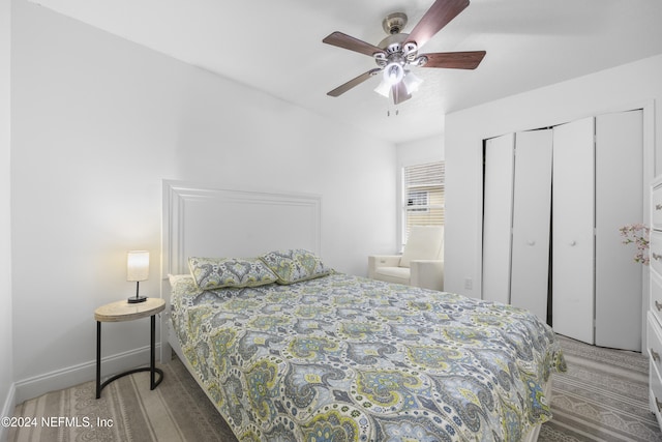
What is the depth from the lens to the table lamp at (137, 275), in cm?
203.3
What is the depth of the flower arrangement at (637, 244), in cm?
231.8
